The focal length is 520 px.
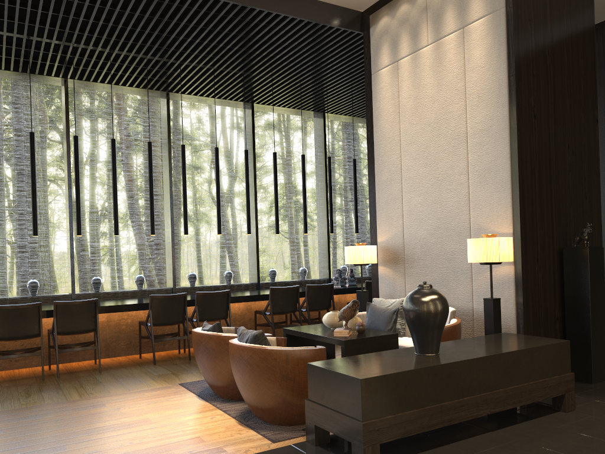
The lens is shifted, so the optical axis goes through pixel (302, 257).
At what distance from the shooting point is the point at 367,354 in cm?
360

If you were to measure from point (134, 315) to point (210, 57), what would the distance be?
3.86m

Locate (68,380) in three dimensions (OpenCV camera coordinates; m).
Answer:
(-2.46, 1.29, 5.51)

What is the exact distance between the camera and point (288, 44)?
680 cm

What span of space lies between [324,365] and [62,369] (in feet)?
13.5

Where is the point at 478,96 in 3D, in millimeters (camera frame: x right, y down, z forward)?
(1664, -1533, 4953)

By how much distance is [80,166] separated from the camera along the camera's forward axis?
7765 mm

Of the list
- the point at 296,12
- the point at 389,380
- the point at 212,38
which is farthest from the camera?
the point at 212,38

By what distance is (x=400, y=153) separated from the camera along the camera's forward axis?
5.92 metres

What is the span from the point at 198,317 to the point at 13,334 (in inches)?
80.5

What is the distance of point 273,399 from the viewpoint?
12.1 ft

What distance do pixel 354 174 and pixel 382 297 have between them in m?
3.16

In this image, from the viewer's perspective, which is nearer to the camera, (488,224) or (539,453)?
(539,453)

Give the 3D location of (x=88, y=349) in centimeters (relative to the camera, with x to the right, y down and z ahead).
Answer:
(-241, 102, 588)

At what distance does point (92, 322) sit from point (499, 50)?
5.07 m

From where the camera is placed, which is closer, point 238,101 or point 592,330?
point 592,330

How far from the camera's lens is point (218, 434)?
3634 millimetres

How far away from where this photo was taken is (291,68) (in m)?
7.56

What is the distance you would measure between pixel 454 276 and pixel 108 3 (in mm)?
4559

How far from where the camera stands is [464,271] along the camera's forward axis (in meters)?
5.17

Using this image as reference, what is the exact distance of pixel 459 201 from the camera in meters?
5.19

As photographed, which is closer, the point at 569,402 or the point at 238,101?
the point at 569,402

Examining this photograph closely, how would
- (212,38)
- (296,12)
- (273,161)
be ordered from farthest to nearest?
(273,161)
(212,38)
(296,12)
